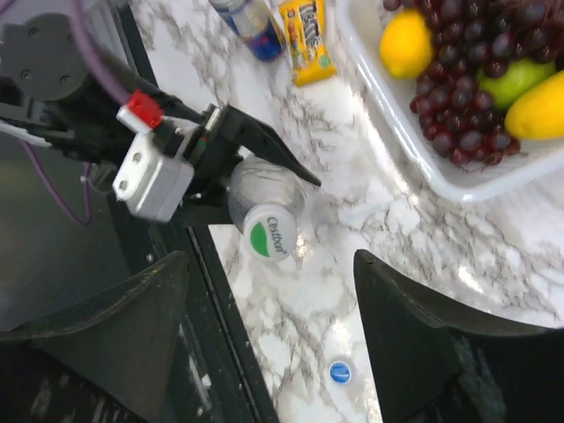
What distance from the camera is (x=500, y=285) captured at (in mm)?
385

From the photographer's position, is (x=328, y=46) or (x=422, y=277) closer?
(x=422, y=277)

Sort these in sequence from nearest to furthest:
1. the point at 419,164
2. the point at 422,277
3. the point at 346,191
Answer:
the point at 419,164
the point at 422,277
the point at 346,191

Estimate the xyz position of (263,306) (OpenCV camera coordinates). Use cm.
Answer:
(-2.8, 12.9, 47.9)

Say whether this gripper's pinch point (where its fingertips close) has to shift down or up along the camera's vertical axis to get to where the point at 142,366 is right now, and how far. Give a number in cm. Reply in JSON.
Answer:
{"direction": "down", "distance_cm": 2.5}

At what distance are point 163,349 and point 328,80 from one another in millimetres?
432

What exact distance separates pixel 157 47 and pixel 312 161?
1.133 feet

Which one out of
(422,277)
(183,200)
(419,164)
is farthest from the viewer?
(422,277)

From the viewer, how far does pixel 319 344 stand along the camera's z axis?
0.45 metres

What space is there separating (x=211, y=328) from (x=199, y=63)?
1.339ft

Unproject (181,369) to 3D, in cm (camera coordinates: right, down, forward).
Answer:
(-15.4, 23.4, 51.4)

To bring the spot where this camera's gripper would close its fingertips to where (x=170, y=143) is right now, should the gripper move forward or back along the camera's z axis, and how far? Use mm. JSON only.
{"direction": "forward", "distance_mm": 53}

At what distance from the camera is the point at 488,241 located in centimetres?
39.2

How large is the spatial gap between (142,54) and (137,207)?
496 mm

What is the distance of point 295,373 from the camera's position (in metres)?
0.46

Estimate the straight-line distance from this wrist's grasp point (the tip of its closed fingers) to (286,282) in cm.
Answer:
33.0

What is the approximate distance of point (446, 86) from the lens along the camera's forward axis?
352 mm

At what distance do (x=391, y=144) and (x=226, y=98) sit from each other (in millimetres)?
256

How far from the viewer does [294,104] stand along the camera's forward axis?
1.590ft

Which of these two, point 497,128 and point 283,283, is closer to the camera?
point 497,128

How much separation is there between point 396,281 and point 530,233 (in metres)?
0.36

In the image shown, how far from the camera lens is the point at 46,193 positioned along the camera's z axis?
25.17 inches

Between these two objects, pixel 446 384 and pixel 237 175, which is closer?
pixel 446 384

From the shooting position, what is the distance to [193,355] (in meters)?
0.51

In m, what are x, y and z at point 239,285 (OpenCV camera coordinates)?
(-0.064, 0.104, 0.494)

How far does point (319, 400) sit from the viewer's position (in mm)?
444

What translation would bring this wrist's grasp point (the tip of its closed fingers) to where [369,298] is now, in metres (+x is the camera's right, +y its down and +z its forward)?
(0.036, 0.010, -0.028)
